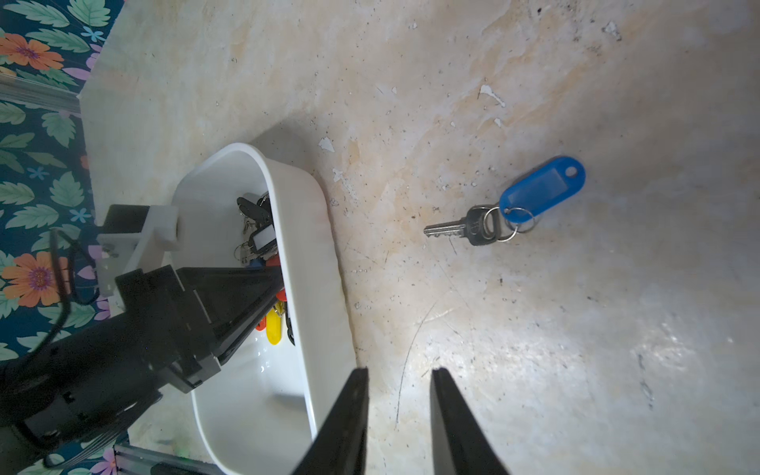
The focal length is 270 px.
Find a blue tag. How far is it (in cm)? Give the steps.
Pixel: (555, 182)
Edge pixels: (531, 172), (552, 206)
Apparent size = √((552 − 531)² + (206 − 172)²) = 40 px
Physical size ≈ 2.2 cm
Distance = focal length × physical size ÷ apparent size = 270 × 2.2 ÷ 40 = 14.8 cm
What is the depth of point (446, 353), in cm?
19.2
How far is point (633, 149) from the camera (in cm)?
13.8
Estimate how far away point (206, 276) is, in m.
0.193
